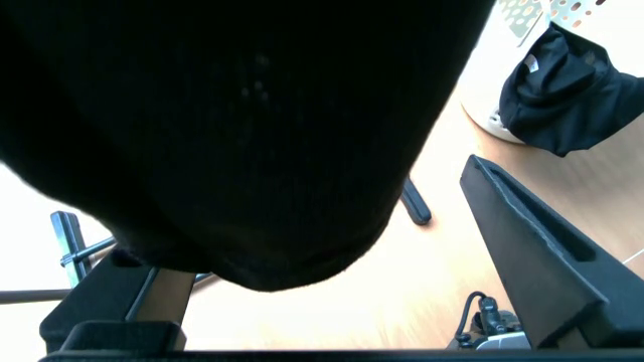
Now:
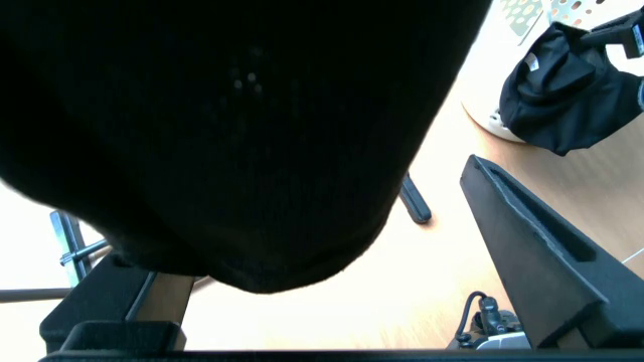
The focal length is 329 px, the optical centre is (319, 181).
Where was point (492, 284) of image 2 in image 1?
[492, 284]
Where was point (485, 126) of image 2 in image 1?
[485, 127]
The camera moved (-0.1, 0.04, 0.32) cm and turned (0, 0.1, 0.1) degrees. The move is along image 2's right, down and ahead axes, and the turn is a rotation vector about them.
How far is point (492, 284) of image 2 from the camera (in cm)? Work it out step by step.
Same point in image 1: (492, 284)
Lens distortion: small
Without the rotation = (492, 284) rotated by (0, -0.1, -0.1) degrees = (491, 284)
Parallax in x = 491 - 492 = -1 px, too small to triangulate
Estimated depth ~ 61.2 cm
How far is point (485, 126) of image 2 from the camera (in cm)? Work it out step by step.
Same point in image 1: (485, 127)
Lens distortion: small
Without the rotation = (485, 127) rotated by (0, -0.1, -0.1) degrees = (484, 127)
Parallax in x = 484 - 485 = -1 px, too small to triangulate
Estimated depth ~ 73.4 cm
